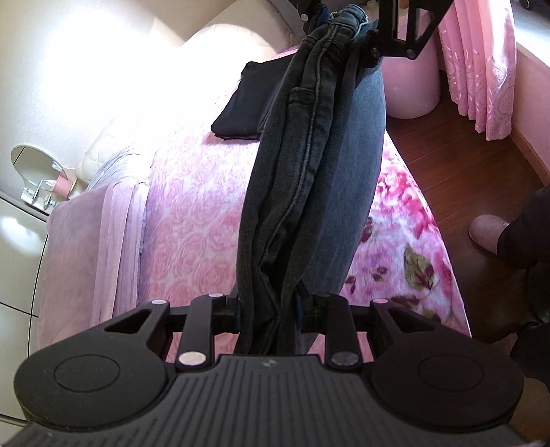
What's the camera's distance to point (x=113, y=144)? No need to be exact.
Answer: Approximately 98 centimeters
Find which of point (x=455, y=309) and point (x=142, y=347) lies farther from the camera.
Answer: Point (x=455, y=309)
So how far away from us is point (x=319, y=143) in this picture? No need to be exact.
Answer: Approximately 11 centimeters
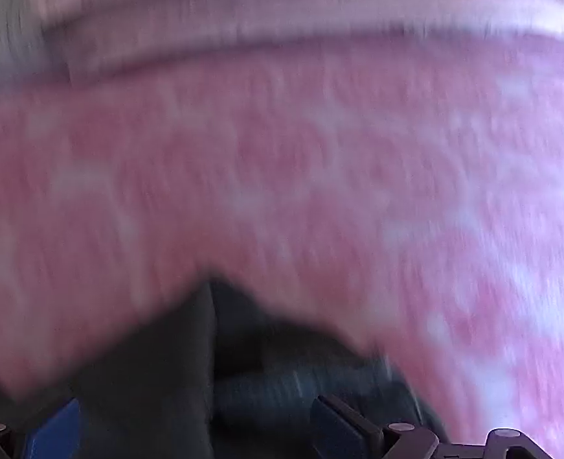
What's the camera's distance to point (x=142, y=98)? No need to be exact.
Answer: Approximately 55 centimeters
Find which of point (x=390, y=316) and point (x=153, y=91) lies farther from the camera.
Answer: Point (x=153, y=91)
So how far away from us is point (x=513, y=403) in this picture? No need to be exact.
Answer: Approximately 31 centimeters
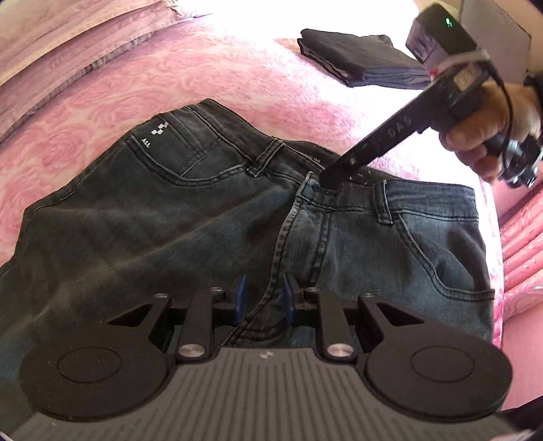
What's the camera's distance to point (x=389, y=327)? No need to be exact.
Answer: Approximately 7 centimeters
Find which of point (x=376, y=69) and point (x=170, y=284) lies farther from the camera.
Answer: Point (x=376, y=69)
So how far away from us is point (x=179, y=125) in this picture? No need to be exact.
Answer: Approximately 25 centimeters
